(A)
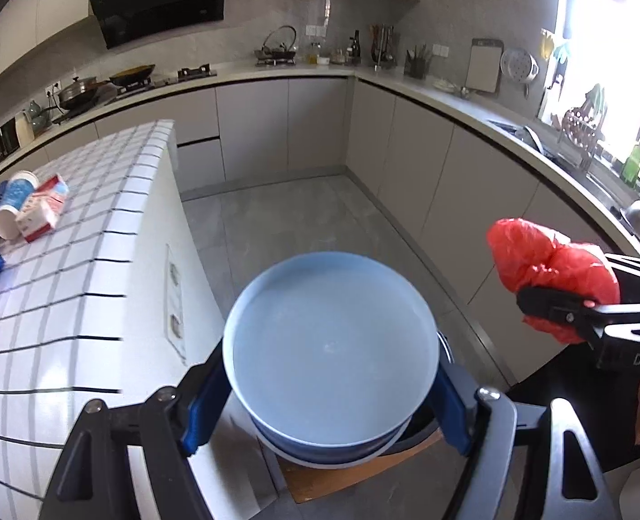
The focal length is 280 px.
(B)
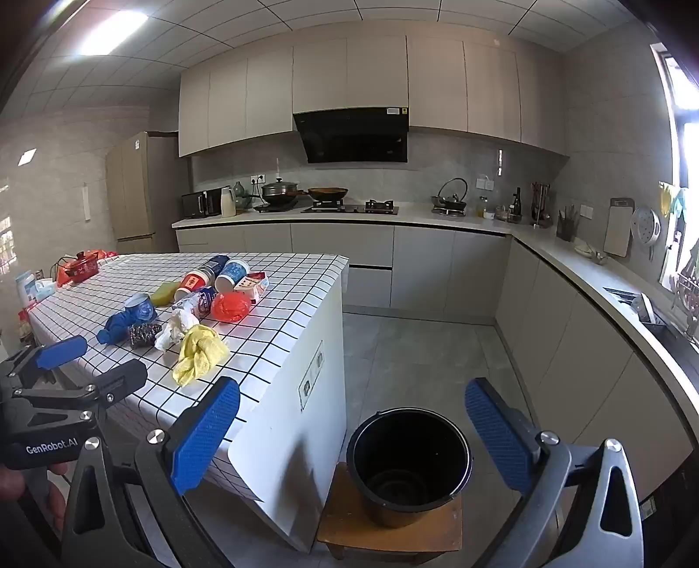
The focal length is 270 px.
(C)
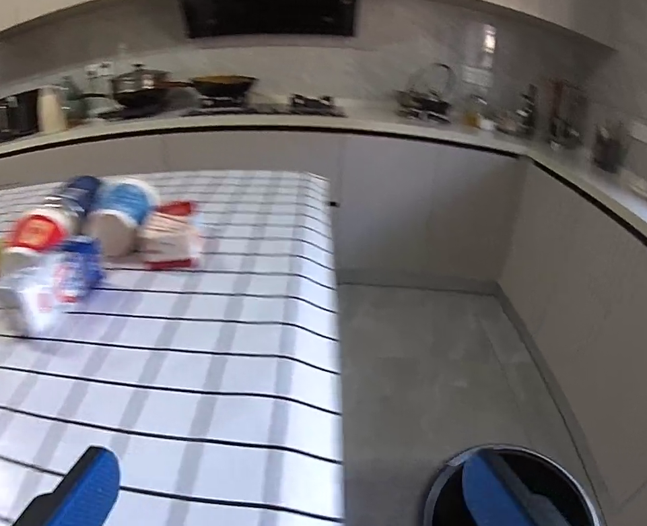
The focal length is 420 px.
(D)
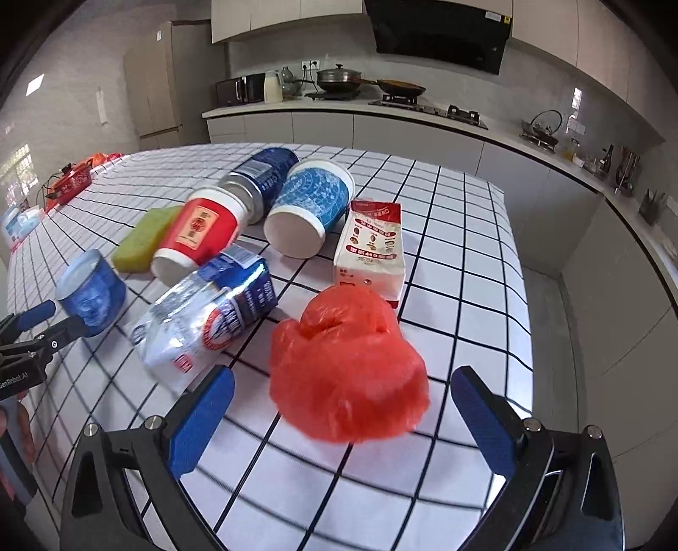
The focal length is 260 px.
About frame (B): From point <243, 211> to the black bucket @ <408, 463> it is 233.3 centimeters.
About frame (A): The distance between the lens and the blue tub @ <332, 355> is 8.0 centimeters.
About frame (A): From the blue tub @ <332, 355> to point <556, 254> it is 13.9 centimeters.
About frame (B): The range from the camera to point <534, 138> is 140.5 centimeters.
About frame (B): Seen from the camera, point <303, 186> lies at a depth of 231.8 centimeters.
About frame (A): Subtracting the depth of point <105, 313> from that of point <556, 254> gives -4.1 centimeters.
